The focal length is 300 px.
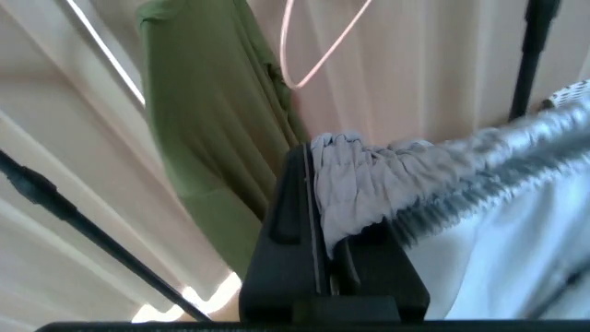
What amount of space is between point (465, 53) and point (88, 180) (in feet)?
2.985

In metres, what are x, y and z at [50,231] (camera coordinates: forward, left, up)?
(0.784, 0.627, -0.171)

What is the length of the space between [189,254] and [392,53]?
80.2cm

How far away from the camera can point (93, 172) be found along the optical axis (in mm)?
700

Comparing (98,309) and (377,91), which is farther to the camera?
(98,309)

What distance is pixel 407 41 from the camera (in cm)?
62.8

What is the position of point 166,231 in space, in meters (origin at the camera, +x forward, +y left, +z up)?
(0.857, 0.354, -0.184)

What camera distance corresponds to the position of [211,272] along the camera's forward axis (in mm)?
1022

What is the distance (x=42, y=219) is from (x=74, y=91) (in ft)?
1.273

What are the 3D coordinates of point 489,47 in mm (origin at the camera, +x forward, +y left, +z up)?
(661, -442, 264)

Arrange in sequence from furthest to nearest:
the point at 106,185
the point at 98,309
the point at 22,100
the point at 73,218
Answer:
the point at 98,309, the point at 106,185, the point at 22,100, the point at 73,218

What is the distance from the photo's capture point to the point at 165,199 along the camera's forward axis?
2.566ft

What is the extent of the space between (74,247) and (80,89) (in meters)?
0.487

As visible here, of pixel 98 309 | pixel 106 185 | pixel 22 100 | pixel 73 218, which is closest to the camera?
pixel 73 218

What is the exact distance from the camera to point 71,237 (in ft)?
2.649

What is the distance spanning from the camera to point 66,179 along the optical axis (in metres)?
0.696

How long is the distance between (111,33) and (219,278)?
2.692 ft

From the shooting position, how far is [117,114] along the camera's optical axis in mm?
630

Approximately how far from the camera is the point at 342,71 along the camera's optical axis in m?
0.652

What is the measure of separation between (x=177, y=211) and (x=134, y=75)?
0.382m

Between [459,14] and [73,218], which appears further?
[459,14]

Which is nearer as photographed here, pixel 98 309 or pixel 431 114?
pixel 431 114

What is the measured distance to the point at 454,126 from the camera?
30.95 inches
